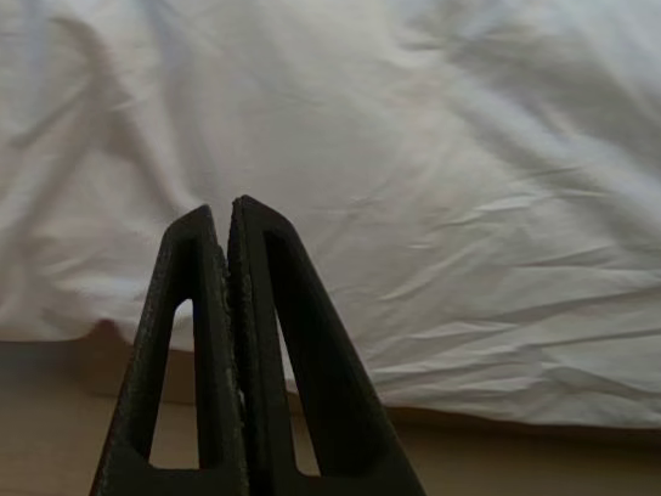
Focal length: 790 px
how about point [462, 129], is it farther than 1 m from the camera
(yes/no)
No.
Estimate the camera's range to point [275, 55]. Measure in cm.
Its depth is about 50.6 cm.
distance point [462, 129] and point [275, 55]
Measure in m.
0.128 m or so.
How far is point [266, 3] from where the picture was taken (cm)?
About 49.9 cm from the camera.
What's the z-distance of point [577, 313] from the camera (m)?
Somewhere near 0.585 m.
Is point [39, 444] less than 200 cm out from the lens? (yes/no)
Yes.
